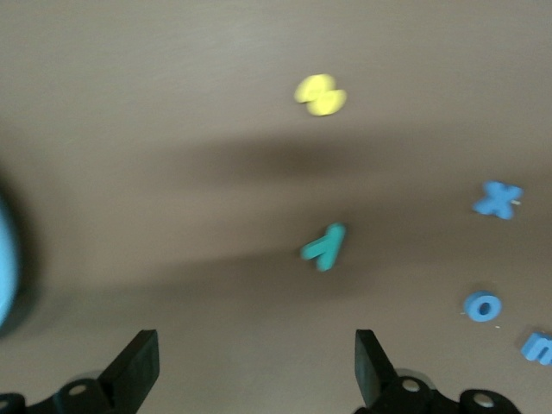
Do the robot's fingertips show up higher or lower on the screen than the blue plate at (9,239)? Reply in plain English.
The robot's fingertips are lower in the photo.
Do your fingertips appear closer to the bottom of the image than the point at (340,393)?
No.
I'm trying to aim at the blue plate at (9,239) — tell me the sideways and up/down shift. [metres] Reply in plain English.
Shift 0.158 m to the left and 0.041 m up.
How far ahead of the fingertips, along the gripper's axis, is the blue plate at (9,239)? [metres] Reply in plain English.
Approximately 0.046 m.
